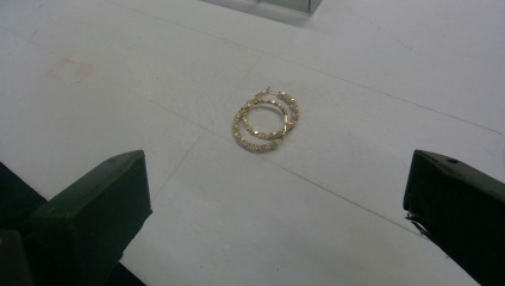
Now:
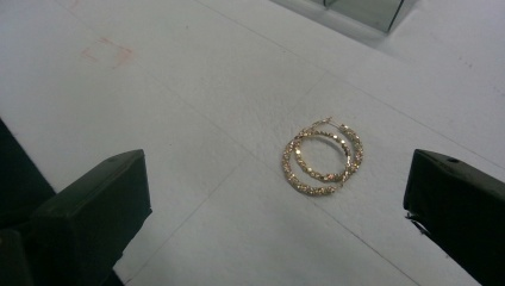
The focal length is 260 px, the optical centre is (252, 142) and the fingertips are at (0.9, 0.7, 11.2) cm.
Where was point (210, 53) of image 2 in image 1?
[162, 54]
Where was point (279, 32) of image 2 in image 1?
[219, 27]
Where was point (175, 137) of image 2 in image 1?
[140, 129]
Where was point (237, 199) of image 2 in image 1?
[199, 168]
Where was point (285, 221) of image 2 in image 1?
[240, 176]
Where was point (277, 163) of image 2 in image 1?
[229, 132]
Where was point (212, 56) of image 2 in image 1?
[164, 57]
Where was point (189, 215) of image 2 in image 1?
[160, 188]
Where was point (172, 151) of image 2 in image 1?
[139, 141]
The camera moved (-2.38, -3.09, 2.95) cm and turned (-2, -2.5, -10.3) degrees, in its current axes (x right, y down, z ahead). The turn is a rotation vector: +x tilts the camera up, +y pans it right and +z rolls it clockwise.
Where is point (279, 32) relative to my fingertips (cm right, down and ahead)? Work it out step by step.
Same point in image 1: (219, 27)
Lens distortion: small
Corrected for the turn = (219, 27) rotated by (2, 2.5, 10.3) degrees = (252, 13)
Disparity in x = 252 − 279 = -27 px
Pixels from centre = 252 − 252 = 0 px
Depth = (focal length × move right − pixels from centre × move ahead) / disparity = (260 × (-2.38) − 0 × 2.95) / (-27) = (-618.8 − 0) / (-27) = -618.8 / (-27) = 22.9 cm
Right of the camera = (x − centre x) × depth / focal length = (279 − 252) × 22.9 / 260 = 2.4 cm
Down from the camera = (y − centre y) × depth / focal length = (32 − 142) × 22.9 / 260 = -9.7 cm
From the fingertips = (right, down, depth) − fingertips = (2.4, -9.7, 22.9) − (0.9, 0.7, 11.2) = (1.5, -10.4, 11.7) cm
Between the fingers? no
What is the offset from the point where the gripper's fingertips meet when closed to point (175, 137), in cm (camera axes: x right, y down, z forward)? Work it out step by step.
Same point in image 1: (140, 129)
Lens distortion: small
Corrected for the turn = (140, 129) rotated by (2, 2.5, 10.3) degrees = (158, 102)
Disparity in y = 102 − 137 = -35 px
Pixels from centre = 102 − 142 = -40 px
Depth = (focal length × move down − pixels from centre × move ahead) / disparity = (260 × (-3.09) − (-40) × 2.95) / (-35) = (-803.4 − (-118)) / (-35) = -685.4 / (-35) = 19.6 cm
Right of the camera = (x − centre x) × depth / focal length = (175 − 252) × 19.6 / 260 = -5.8 cm
Down from the camera = (y − centre y) × depth / focal length = (137 − 142) × 19.6 / 260 = -0.4 cm
From the fingertips = (right, down, depth) − fingertips = (-5.8, -0.4, 19.6) − (0.9, 0.7, 11.2) = (-6.7, -1.1, 8.4) cm
Between the fingers? no
